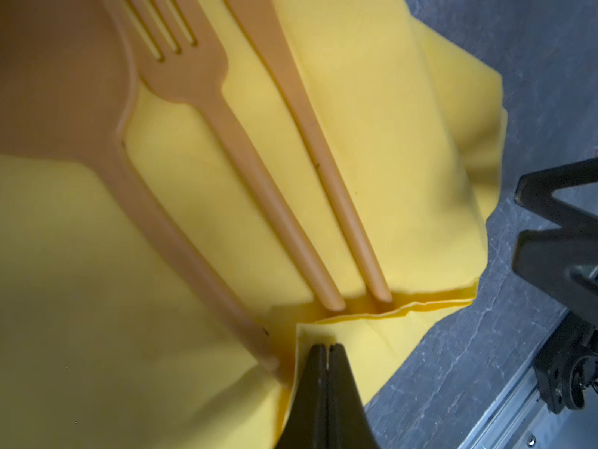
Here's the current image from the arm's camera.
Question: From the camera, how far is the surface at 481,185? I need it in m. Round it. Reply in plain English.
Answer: I'd estimate 0.12 metres.

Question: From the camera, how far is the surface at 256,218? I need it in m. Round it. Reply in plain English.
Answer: I'd estimate 0.09 metres.

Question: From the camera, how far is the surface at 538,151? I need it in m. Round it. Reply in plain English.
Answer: I'd estimate 0.14 metres.

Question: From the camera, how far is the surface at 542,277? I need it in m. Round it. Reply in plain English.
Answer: I'd estimate 0.08 metres.

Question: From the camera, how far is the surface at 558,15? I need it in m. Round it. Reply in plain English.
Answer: I'd estimate 0.12 metres.

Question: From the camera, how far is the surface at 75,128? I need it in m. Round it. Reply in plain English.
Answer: I'd estimate 0.07 metres.

